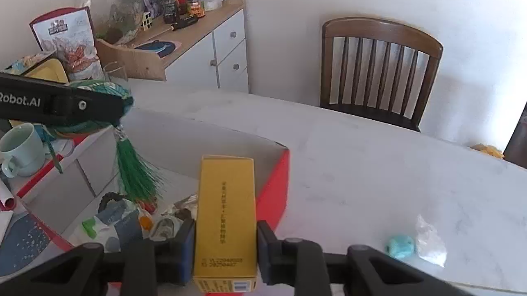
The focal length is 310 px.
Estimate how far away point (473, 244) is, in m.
0.32
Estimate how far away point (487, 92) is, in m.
0.90
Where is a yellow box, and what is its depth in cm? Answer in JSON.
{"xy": [225, 243], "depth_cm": 12.6}
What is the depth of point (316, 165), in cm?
46.7
